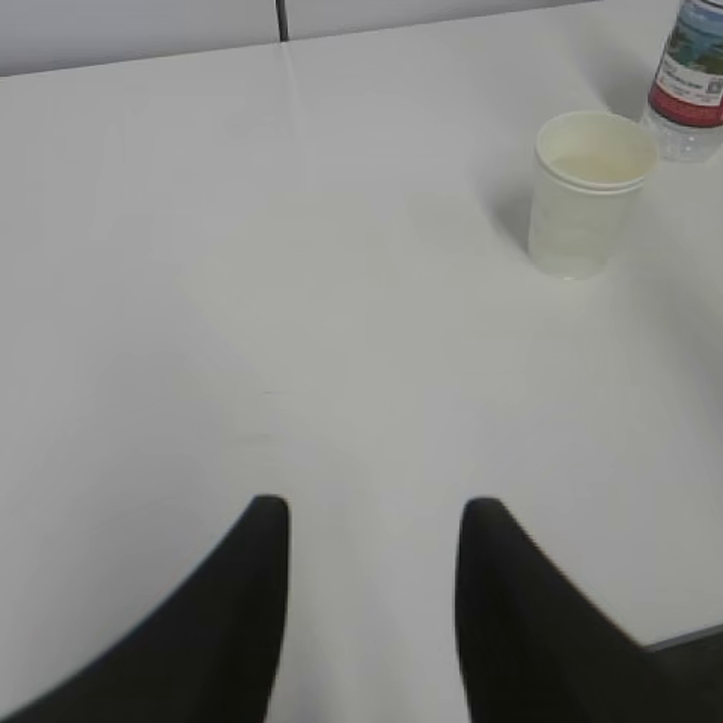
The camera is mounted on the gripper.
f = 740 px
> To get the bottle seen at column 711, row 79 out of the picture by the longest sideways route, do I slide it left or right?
Left
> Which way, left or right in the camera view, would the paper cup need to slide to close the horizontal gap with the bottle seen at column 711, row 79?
Right
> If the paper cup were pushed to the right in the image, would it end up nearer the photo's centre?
No
